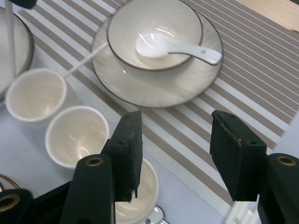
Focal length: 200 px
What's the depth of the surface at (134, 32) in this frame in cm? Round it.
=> approximately 28 centimeters
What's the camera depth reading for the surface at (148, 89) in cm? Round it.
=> approximately 28 centimeters
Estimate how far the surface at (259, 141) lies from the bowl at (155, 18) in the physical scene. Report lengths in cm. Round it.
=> approximately 26 centimeters
